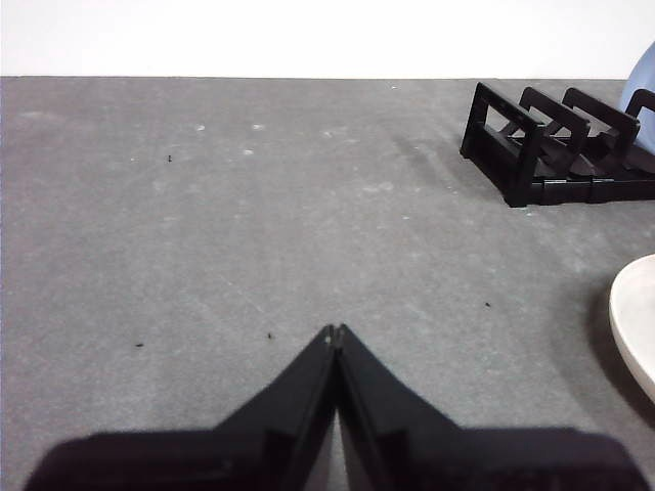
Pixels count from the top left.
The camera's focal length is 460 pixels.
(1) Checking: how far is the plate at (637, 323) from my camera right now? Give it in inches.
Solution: Approx. 11.2 inches
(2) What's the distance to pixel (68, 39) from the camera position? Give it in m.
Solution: Approx. 0.615 metres
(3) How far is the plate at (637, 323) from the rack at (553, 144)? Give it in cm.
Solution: Approx. 22.9 centimetres
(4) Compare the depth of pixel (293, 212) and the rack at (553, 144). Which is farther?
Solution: The rack at (553, 144)
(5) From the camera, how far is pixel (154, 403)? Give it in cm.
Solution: Approx. 23.3 centimetres
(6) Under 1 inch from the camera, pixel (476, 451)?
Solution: No
